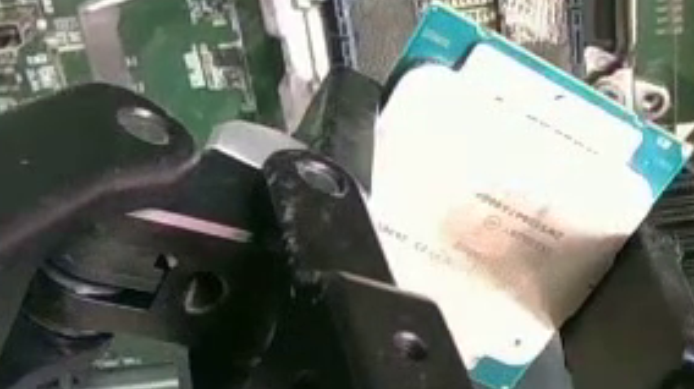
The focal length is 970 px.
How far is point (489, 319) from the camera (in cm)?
15.7
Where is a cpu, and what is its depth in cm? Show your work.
Location: (521, 209)
Opposite edges: (381, 107), (600, 276)
Span in the image = √((600 - 381)² + (276 - 107)²) = 277 px
True span ≈ 4.4 cm
Distance = focal length × true span / span in the image = 970 × 4.4 / 277 = 15.4 cm
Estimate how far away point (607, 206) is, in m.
0.15
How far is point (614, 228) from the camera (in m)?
0.15
